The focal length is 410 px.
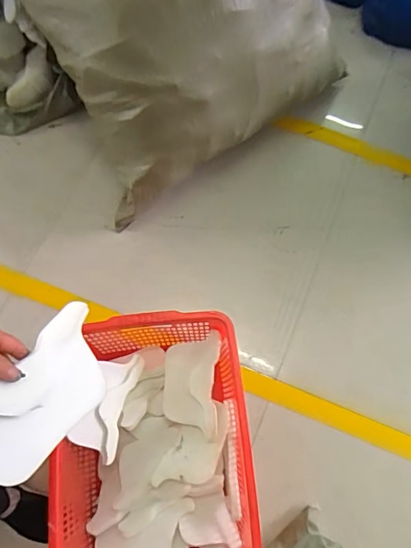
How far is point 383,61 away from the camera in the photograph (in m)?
1.44

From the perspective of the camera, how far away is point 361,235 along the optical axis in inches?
49.17

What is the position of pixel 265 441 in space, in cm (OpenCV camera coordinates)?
(16.1, 44.2, 107.8)

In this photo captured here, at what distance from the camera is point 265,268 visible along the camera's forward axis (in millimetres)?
1251

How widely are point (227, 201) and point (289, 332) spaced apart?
17.78 inches

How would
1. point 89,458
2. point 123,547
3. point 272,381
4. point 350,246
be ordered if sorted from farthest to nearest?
point 350,246 → point 272,381 → point 89,458 → point 123,547

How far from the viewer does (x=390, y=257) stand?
3.993 ft

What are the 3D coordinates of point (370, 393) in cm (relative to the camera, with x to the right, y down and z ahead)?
(48.7, 35.1, 118.9)

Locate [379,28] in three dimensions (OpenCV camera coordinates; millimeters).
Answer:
(611, -862, 1420)

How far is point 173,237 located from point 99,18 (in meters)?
0.59

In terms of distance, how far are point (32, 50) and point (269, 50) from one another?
76.2 cm

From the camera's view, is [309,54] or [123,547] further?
[309,54]

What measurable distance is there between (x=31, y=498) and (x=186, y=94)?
102.7 centimetres

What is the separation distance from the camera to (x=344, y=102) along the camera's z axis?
144.5 cm

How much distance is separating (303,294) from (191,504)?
0.63 metres

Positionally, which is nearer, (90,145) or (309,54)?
(309,54)

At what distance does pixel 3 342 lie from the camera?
20.37 inches

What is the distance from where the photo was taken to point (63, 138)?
52.33 inches

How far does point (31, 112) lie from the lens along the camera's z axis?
1355 mm

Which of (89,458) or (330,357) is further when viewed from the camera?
(330,357)

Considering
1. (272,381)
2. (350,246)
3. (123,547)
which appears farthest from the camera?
(350,246)

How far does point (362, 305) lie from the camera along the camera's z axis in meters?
1.19

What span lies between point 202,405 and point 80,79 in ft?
2.81
